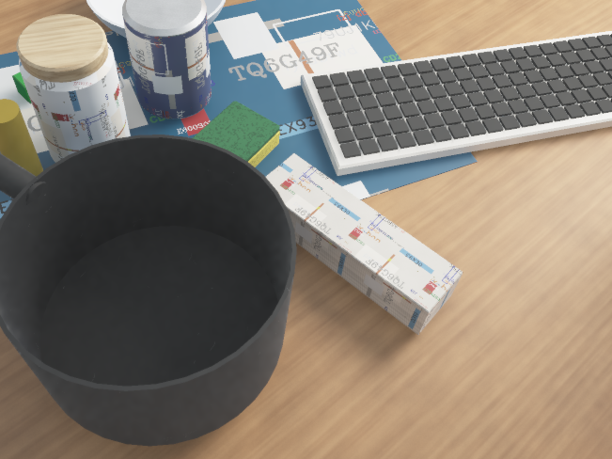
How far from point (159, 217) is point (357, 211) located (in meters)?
0.171

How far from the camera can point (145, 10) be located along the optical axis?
1.941 feet

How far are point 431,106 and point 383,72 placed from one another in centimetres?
6.7

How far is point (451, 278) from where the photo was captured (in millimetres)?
539

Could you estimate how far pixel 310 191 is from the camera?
1.900ft

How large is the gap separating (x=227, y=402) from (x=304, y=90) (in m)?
0.357

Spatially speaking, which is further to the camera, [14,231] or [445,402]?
[445,402]

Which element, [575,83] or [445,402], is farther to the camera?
[575,83]

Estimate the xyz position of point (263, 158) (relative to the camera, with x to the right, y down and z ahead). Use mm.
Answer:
(-41, -68, 646)

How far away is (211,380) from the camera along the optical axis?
16.29 inches

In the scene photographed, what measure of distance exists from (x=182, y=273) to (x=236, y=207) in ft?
0.248

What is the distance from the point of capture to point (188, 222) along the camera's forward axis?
58.8cm

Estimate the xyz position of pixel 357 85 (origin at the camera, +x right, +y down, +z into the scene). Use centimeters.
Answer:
(5.3, -14.9, 69.2)

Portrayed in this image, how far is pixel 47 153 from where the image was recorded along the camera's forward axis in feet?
2.078

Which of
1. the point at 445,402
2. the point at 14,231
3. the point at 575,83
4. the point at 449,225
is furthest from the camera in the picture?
the point at 575,83

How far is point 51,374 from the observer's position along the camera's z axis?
0.398m

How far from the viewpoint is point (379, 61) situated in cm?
74.0
